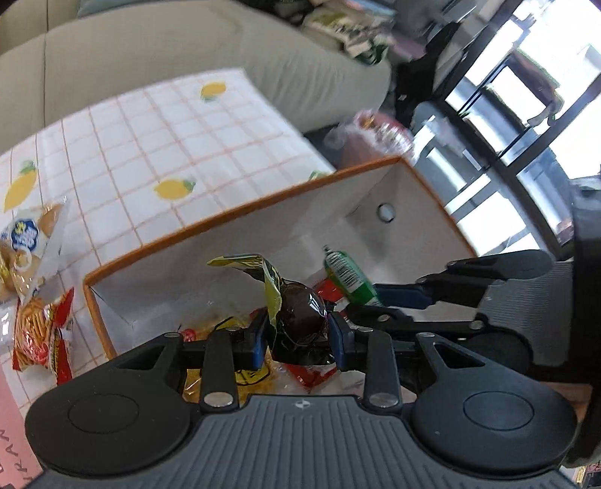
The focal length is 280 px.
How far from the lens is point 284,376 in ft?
0.754

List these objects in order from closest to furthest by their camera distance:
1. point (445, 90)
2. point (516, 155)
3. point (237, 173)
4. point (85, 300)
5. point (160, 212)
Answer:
point (85, 300)
point (160, 212)
point (237, 173)
point (516, 155)
point (445, 90)

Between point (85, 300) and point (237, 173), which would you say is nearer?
point (85, 300)

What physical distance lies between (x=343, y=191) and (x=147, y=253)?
0.176 meters

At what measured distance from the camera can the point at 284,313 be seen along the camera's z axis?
13.5 cm

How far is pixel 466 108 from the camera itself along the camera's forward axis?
5.028 ft

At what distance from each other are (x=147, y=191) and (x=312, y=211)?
0.183 meters

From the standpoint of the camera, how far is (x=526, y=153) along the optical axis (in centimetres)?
138.4

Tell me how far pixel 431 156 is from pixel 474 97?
0.568 meters

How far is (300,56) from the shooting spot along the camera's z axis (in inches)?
22.57

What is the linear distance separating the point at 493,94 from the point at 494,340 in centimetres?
189.6

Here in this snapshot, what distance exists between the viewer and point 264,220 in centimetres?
20.1

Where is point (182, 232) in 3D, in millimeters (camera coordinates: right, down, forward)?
(-66, -11, 146)

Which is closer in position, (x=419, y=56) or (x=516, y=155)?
(x=419, y=56)

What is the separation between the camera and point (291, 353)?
0.134 metres

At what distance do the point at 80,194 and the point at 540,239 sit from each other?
240.2cm

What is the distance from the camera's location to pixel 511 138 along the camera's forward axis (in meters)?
1.378

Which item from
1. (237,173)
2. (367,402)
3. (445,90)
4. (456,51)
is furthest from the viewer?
(445,90)

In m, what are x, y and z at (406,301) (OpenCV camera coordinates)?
(0.075, 0.036, 0.189)

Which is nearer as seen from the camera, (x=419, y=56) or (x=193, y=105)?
(x=193, y=105)

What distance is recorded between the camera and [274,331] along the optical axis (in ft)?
0.443

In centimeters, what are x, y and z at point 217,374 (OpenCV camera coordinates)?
(-2.4, 3.5, 7.1)

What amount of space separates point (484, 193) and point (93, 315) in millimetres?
2163
